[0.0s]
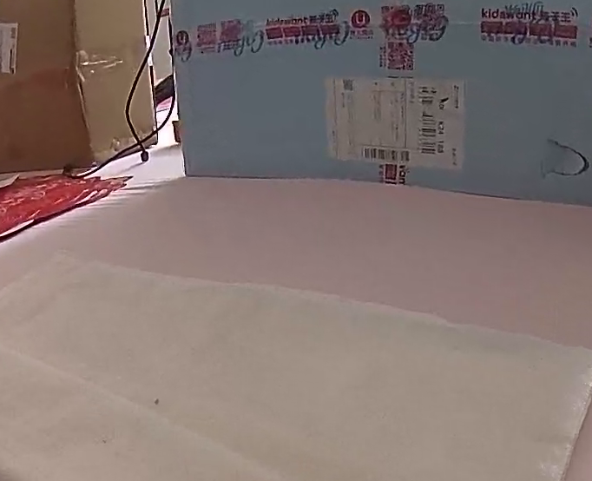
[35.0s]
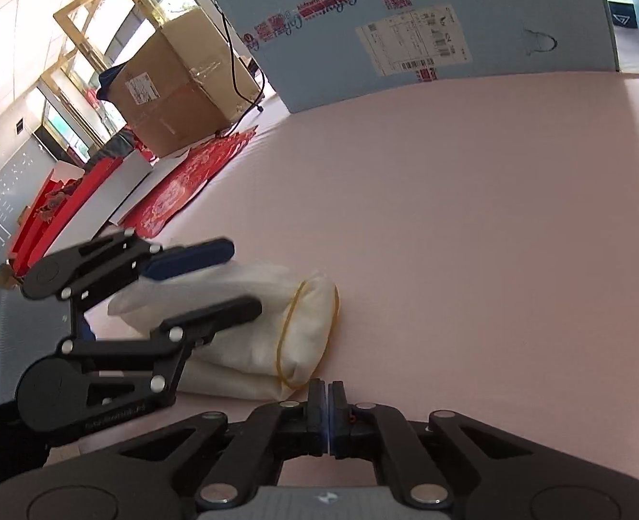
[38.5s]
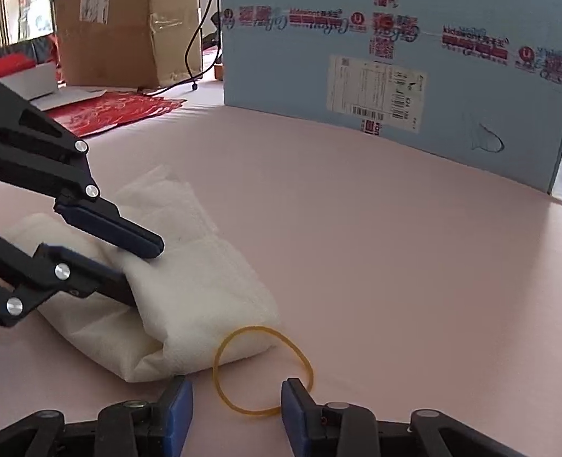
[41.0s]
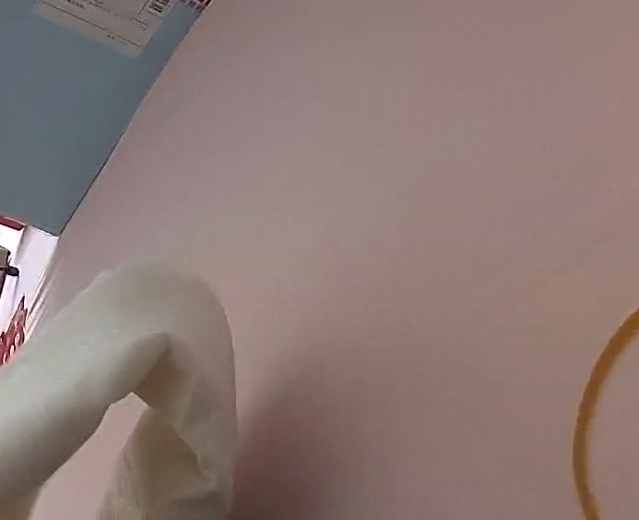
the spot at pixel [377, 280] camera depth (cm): 16.6
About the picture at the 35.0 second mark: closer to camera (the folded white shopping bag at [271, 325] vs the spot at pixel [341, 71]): folded white shopping bag at [271, 325]
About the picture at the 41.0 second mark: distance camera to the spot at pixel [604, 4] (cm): 13.5
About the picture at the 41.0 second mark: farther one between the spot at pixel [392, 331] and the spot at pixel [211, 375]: spot at pixel [392, 331]
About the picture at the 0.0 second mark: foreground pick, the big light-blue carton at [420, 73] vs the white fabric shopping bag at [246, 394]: white fabric shopping bag
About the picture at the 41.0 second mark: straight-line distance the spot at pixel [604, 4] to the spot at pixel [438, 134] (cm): 5.4
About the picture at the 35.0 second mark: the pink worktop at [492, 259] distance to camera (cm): 17.7
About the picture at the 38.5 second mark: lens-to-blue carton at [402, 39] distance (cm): 42.2
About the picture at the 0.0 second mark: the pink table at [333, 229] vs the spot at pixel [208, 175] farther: spot at pixel [208, 175]
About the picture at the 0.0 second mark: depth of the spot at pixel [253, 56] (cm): 60.1
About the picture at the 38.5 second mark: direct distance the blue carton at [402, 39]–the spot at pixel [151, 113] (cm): 36.7
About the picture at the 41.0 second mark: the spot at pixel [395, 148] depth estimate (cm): 18.2
